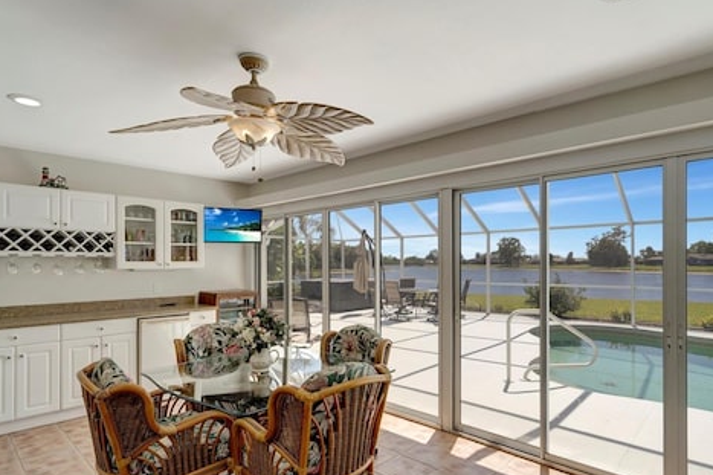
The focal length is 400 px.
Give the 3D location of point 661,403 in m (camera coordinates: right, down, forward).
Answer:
(2.00, 1.09, 2.45)

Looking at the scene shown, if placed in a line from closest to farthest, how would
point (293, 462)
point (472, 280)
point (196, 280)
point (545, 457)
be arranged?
point (293, 462) < point (545, 457) < point (472, 280) < point (196, 280)

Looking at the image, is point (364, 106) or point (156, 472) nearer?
point (156, 472)

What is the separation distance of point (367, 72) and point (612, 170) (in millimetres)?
1805

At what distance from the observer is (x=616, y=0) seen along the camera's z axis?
1732mm

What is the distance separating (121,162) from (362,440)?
14.2ft

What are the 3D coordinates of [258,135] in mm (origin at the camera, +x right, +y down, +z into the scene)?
(-508, -531, 2142)

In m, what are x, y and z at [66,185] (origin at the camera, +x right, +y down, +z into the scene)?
(-3.04, -0.53, 4.36)

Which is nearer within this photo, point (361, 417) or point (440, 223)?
point (361, 417)

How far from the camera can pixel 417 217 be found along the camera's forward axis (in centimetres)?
390

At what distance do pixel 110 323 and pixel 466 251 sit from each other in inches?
142

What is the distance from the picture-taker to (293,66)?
2.37m

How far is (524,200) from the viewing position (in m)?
3.19

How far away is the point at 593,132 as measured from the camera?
2571mm

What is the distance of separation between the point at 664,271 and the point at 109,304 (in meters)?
5.30

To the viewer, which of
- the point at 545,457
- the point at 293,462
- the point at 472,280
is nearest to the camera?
the point at 293,462

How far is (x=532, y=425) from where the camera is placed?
3.22 meters

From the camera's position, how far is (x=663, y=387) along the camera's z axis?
7.84ft

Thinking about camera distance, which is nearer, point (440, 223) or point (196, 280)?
point (440, 223)

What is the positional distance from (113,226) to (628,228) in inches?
193

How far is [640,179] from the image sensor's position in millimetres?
2618

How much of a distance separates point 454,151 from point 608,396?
7.43ft

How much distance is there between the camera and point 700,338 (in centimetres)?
232
